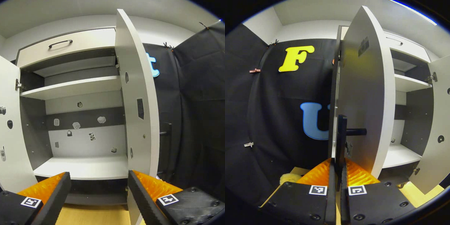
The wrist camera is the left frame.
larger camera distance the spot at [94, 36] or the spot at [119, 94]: The spot at [119, 94].
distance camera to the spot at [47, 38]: 16.2 in.
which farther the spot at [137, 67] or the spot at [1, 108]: The spot at [1, 108].
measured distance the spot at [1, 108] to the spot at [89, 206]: 29.9 in.
